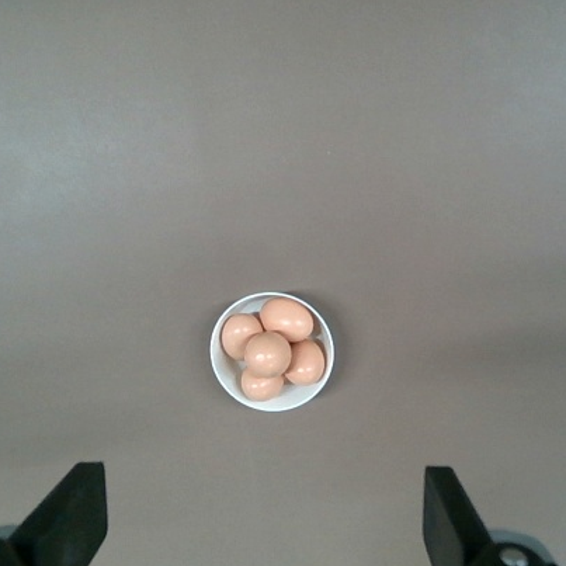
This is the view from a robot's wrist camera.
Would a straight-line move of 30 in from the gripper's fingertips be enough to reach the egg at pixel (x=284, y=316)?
Yes
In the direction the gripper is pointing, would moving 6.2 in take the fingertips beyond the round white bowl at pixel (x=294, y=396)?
No
